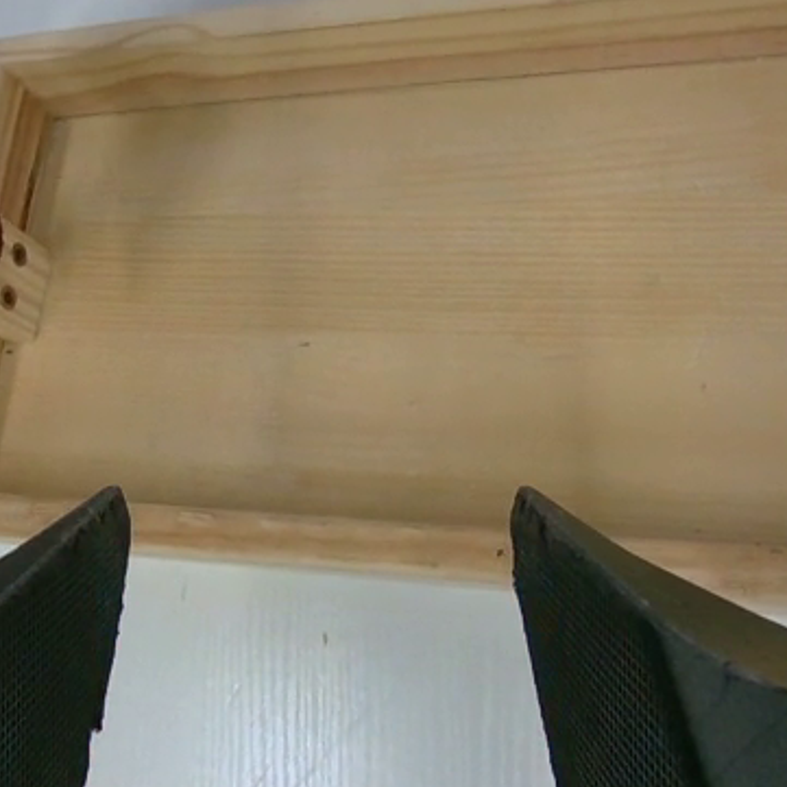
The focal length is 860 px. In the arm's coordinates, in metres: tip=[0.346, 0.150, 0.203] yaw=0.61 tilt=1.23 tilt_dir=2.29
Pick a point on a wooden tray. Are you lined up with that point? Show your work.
Wooden tray: pixel (648, 240)
Where the gripper would land if it went straight down: (473, 612)
Offset right in the image ≈ 0.081 m
Offset up in the image ≈ 0.140 m
Image right, in the arm's axes = (cos(yaw), sin(yaw)) = (cos(0.61), sin(0.61)) = (0.820, 0.573)
Image up, in the arm's axes = (-sin(yaw), cos(yaw)) = (-0.573, 0.820)
Move = offset right * image right + offset up * image up = 0.081 * (0.820, 0.573) + 0.140 * (-0.573, 0.820) = (-0.014, 0.161) m
Target = tip + move = (0.346, 0.150) + (-0.014, 0.161) = (0.332, 0.311) m
Length of the move = sqrt((-0.014)^2 + 0.161^2) = 0.162 m
Lined up (within 0.02 m)? 0.162 >= 0.02, so no
